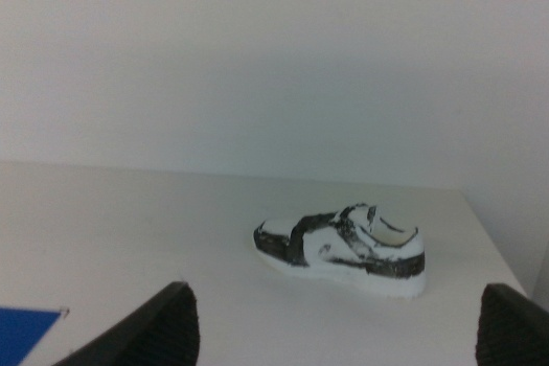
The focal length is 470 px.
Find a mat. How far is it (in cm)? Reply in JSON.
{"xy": [20, 337], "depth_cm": 35.3}
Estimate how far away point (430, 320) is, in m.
0.396
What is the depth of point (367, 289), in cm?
43.1
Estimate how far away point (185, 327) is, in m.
0.108
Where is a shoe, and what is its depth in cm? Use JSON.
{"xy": [342, 248], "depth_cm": 42.2}
